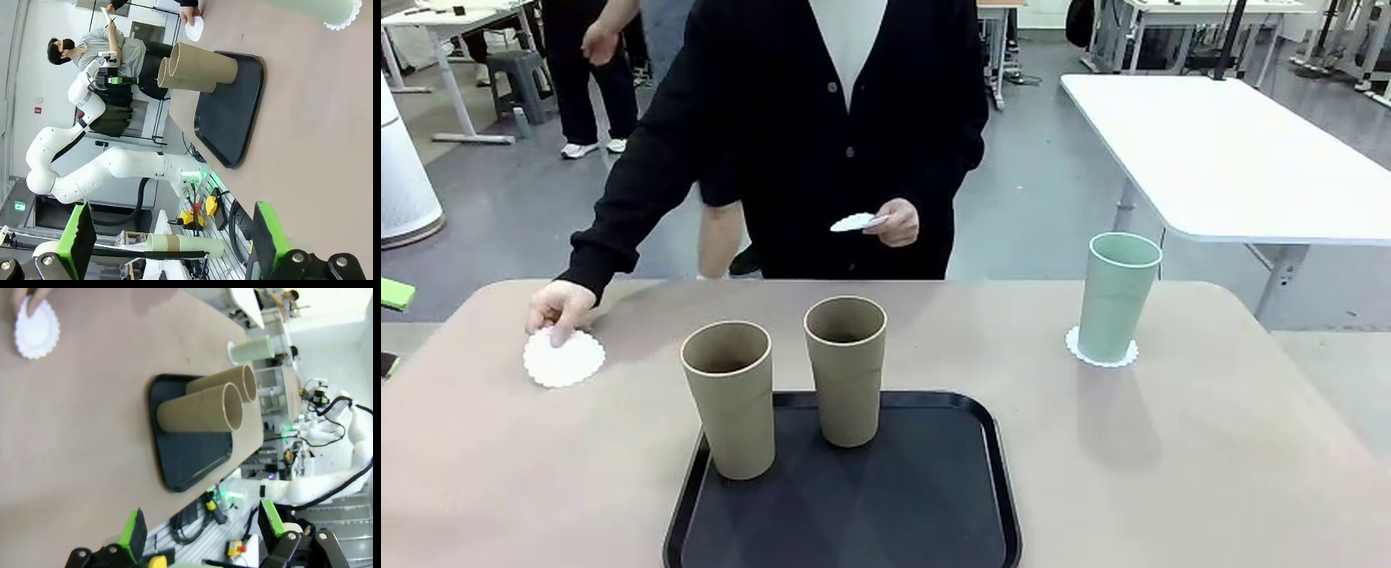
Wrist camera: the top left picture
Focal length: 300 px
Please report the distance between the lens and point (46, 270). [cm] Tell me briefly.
Point (46, 270) lies at roughly 8.9 centimetres from the camera.
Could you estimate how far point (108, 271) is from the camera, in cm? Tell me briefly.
The depth of point (108, 271) is 411.1 centimetres.
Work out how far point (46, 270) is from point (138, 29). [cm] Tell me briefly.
The distance from point (46, 270) to point (138, 29) is 463.8 centimetres.
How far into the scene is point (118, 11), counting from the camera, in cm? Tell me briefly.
In this image, the depth of point (118, 11) is roughly 415.9 centimetres.
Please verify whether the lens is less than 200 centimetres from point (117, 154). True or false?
true
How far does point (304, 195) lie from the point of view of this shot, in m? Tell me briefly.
Point (304, 195) lies at roughly 0.444 metres from the camera.
